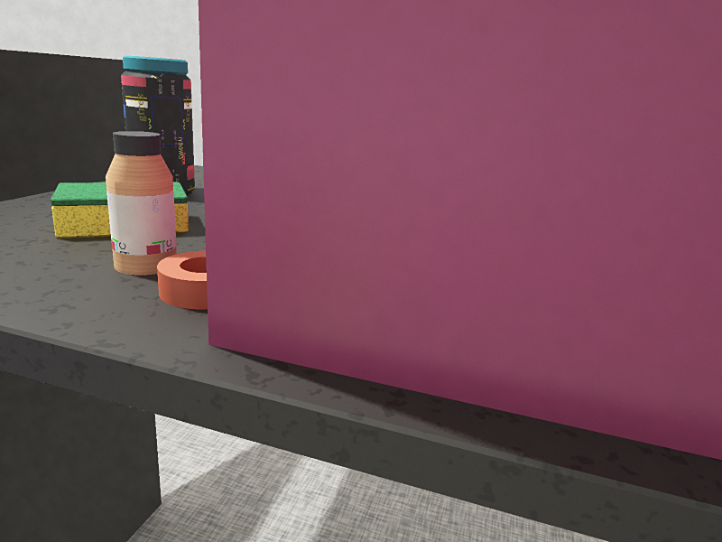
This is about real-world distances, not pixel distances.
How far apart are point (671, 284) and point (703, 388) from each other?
0.048m

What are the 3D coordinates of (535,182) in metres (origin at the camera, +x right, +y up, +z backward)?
(0.070, 0.035, -0.211)

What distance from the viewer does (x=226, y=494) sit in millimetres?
1143

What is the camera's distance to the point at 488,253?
8.85 inches

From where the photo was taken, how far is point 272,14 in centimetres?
22.1

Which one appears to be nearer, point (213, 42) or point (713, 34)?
point (713, 34)

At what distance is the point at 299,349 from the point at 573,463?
5.36 inches

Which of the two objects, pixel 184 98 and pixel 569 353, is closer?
pixel 569 353

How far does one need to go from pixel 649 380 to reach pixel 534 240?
3.04 inches

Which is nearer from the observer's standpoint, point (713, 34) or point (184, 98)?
point (713, 34)

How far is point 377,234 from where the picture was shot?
237mm

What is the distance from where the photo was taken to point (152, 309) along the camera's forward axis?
321mm

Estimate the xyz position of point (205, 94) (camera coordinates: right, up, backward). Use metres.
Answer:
(-0.072, 0.081, -0.241)

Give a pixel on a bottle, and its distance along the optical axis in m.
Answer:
(140, 203), 0.356 m

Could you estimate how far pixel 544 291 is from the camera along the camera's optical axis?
22.3cm

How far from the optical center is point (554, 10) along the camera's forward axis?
0.625 feet

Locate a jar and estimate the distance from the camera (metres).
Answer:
(161,110), 0.558 metres

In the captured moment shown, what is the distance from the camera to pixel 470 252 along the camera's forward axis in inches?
8.94

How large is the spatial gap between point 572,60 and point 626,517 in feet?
0.583
